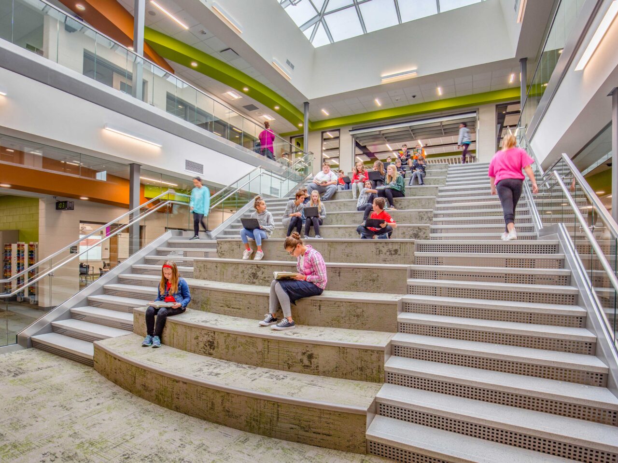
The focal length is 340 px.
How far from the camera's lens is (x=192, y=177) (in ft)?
32.4

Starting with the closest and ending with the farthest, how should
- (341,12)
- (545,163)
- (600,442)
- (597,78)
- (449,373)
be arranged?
(600,442) → (449,373) → (597,78) → (545,163) → (341,12)

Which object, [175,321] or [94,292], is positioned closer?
[175,321]

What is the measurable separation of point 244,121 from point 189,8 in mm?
3727

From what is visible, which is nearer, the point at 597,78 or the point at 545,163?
the point at 597,78

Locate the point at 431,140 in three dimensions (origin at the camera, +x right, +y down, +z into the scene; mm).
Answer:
(7232, -5384, 19923)

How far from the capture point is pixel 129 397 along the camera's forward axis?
3.37 m

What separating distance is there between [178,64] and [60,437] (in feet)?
45.1

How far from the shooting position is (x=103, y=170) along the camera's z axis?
9.20m

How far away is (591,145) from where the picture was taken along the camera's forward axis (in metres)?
6.65

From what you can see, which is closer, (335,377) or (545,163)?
(335,377)

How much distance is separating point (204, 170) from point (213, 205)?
2288mm

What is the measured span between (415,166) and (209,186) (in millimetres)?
6377

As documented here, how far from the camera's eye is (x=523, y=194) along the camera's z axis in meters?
6.07

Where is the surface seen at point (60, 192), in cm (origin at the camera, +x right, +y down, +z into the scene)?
(-638, -101, 869)

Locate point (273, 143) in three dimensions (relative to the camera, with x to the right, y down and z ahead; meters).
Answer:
(-1.45, -3.63, 13.96)

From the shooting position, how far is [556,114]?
22.0ft

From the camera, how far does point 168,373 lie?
10.3 ft

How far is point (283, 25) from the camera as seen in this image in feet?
43.4

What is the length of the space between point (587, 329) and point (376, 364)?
6.01 feet

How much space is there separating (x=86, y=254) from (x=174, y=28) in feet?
29.0

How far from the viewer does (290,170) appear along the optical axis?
40.4ft

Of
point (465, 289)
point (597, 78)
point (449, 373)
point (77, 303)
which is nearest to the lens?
point (449, 373)
